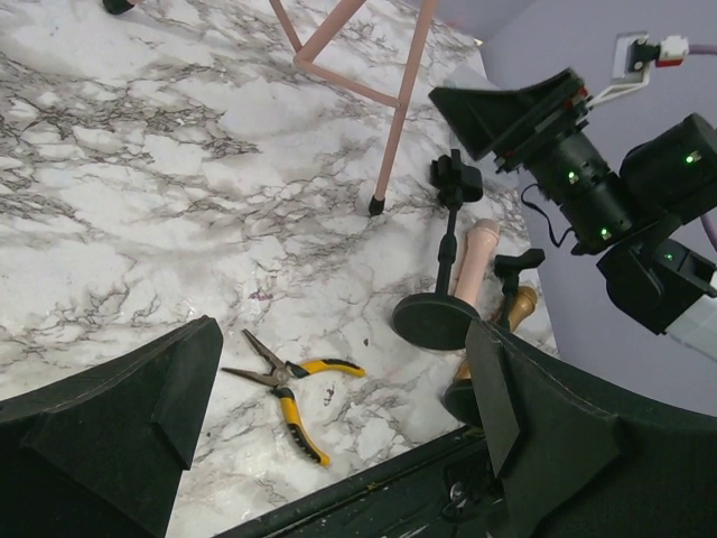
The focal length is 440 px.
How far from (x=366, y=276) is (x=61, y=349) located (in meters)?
0.33

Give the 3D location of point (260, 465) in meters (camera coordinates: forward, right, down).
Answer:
(0.420, -0.098, 0.184)

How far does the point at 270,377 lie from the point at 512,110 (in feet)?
1.09

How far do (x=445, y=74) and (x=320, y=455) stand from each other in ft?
2.25

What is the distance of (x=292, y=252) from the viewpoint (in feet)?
1.65

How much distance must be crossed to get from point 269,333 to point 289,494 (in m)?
0.16

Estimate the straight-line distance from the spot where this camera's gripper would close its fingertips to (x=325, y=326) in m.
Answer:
0.36

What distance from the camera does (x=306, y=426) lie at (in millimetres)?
461

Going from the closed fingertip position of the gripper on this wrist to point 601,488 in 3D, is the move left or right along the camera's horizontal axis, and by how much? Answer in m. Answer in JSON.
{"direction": "right", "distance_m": 0.046}

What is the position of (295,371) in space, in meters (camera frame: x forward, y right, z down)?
(0.453, -0.069, 0.100)

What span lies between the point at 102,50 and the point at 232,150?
5.84 inches

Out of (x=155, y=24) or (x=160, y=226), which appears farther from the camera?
(x=155, y=24)

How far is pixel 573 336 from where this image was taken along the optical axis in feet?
2.70

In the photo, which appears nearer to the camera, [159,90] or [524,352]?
[524,352]

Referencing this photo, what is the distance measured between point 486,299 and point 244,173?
431mm

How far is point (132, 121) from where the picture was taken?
0.42m

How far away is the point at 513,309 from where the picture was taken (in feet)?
2.27

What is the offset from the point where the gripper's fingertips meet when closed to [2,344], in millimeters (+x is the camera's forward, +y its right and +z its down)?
(173, -260, 33)

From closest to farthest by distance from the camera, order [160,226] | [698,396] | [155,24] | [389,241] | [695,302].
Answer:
1. [695,302]
2. [160,226]
3. [155,24]
4. [389,241]
5. [698,396]

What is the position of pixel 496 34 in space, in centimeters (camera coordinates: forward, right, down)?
(92.3, 28.6, -51.0)

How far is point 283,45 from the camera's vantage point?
0.57 meters

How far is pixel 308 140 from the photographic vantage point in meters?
0.56

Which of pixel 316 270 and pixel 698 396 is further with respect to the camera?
pixel 698 396

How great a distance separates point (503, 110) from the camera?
0.38 meters

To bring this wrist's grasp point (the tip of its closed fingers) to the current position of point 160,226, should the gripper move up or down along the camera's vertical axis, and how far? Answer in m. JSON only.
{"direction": "up", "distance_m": 0.064}

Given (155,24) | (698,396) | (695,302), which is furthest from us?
(698,396)

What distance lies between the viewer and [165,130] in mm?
440
